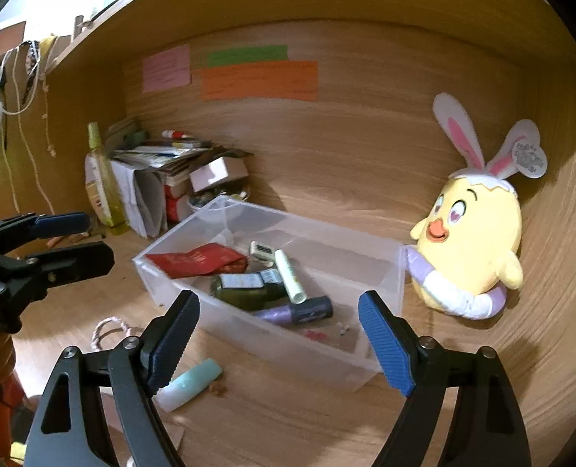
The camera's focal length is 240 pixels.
Query: From the camera, how far is pixel column 183, row 422?
Result: Approximately 146 mm.
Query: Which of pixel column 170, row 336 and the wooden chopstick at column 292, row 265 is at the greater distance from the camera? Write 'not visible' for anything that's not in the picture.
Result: not visible
Query: Which is the closer of the two, pixel column 136, row 176 or pixel column 77, row 268?
Result: Pixel column 77, row 268.
Query: Find a white tube and give the pixel. Write 'not visible' for anything that's not in the picture.
Result: column 289, row 276
